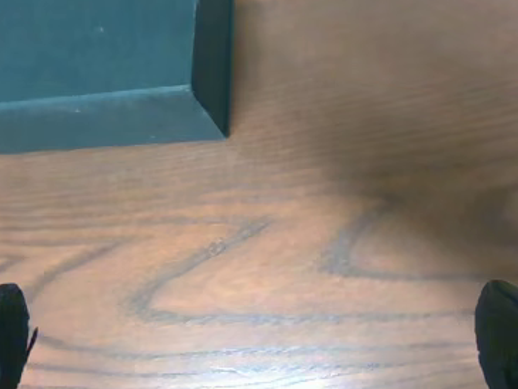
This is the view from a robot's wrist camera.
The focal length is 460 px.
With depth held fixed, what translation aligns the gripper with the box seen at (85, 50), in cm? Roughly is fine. left: 10, up: 1
